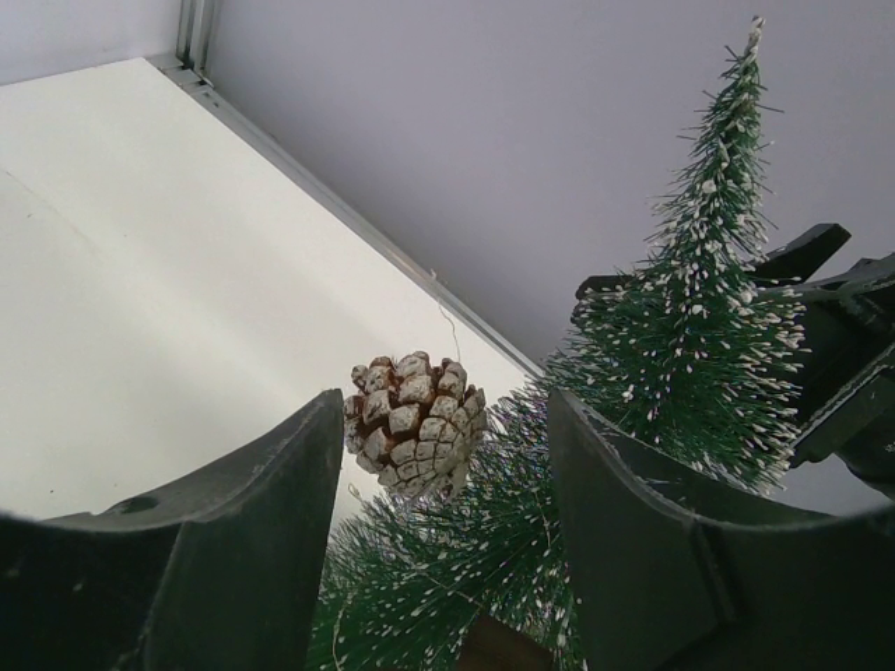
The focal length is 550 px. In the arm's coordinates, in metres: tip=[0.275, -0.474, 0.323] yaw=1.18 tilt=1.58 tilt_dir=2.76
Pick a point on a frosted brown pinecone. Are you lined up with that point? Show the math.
Frosted brown pinecone: pixel (414, 418)
Spot straight below the gripper: (425, 427)
Offset right in the image ≈ -0.003 m
Offset up in the image ≈ 0.002 m
Image right, in the arm's axes = (cos(yaw), sin(yaw)) = (cos(1.18), sin(1.18)) = (0.381, 0.925)
Image up, in the arm's axes = (-sin(yaw), cos(yaw)) = (-0.925, 0.381)
Move = offset right × image right + offset up × image up = -0.003 × (0.381, 0.925) + 0.002 × (-0.925, 0.381) = (-0.003, -0.002) m
Goal = tip + move = (0.275, -0.474) + (-0.003, -0.002) = (0.272, -0.476) m
Distance to move = √((-0.003)² + (-0.002)²) = 0.004 m
Lined up (within 0.02 m)? 0.004 < 0.02, so yes
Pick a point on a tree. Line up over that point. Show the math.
Tree: pixel (676, 352)
Spot straight below the gripper: (425, 427)
Offset right in the image ≈ 0.068 m
Offset up in the image ≈ 0.024 m
Image right, in the arm's axes = (cos(yaw), sin(yaw)) = (cos(1.18), sin(1.18)) = (0.381, 0.925)
Image up, in the arm's axes = (-sin(yaw), cos(yaw)) = (-0.925, 0.381)
Move = offset right × image right + offset up × image up = 0.068 × (0.381, 0.925) + 0.024 × (-0.925, 0.381) = (0.004, 0.072) m
Goal = tip + move = (0.275, -0.474) + (0.004, 0.072) = (0.279, -0.402) m
Distance to move = √(0.004² + 0.072²) = 0.072 m
Lined up to begin with (within 0.02 m)? 0.072 ≥ 0.02, so no
